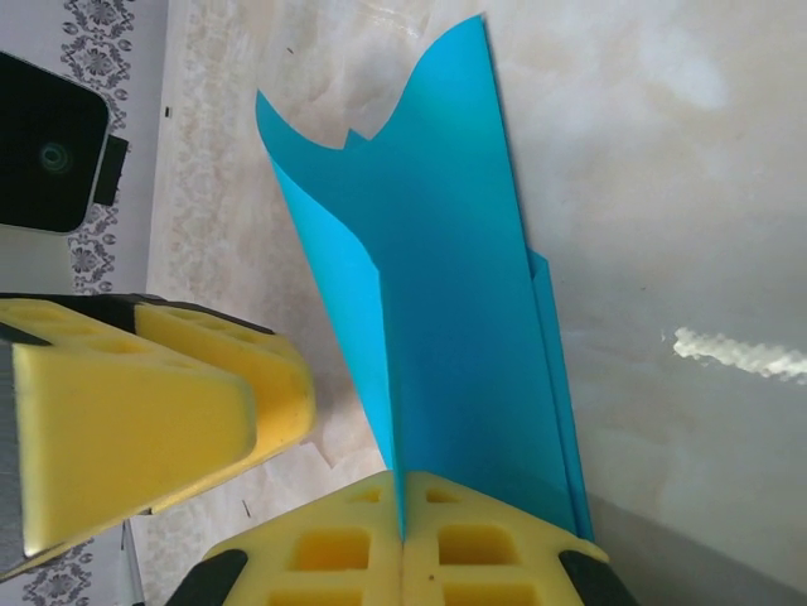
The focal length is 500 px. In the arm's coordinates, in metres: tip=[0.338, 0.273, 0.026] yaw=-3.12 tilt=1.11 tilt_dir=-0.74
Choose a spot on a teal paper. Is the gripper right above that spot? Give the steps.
Teal paper: at (407, 220)
Spot straight below the gripper: (457, 490)
Offset right in the image ≈ -0.009 m
Offset up in the image ≈ 0.059 m
Image right, in the arm's axes = (cos(yaw), sin(yaw)) = (cos(-3.12), sin(-3.12)) = (-1.000, -0.022)
Image up, in the arm's axes = (-sin(yaw), cos(yaw)) = (0.022, -1.000)
Move = offset right × image right + offset up × image up = -0.009 × (-1.000, -0.022) + 0.059 × (0.022, -1.000) = (0.010, -0.059) m
Goal = tip + move = (0.338, 0.273) + (0.010, -0.059) = (0.348, 0.214) m
Length of the move = √(0.010² + (-0.059)²) = 0.060 m
Lined up (within 0.02 m)? 0.060 ≥ 0.02, so no
